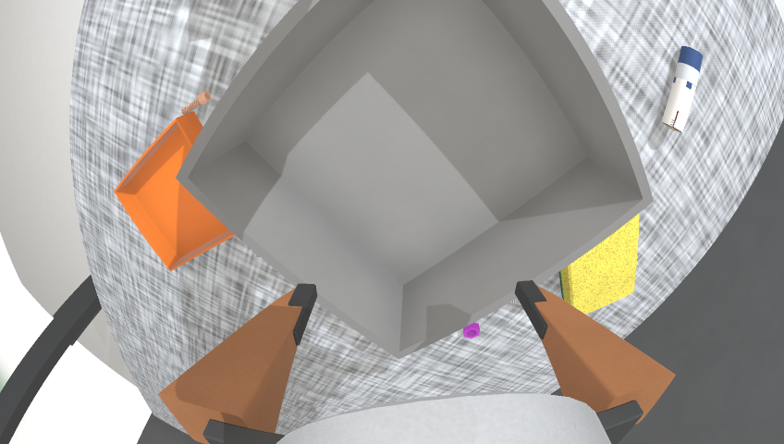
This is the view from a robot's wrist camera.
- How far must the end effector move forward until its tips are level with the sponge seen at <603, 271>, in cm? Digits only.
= 7.3
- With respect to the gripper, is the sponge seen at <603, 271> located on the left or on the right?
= right
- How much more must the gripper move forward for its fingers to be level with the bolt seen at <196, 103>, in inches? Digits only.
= 3.8
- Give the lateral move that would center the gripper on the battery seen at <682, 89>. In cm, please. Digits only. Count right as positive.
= +21.2
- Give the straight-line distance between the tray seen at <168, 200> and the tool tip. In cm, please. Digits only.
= 25.5
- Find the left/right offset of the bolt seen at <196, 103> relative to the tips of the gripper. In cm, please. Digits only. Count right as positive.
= -16.1
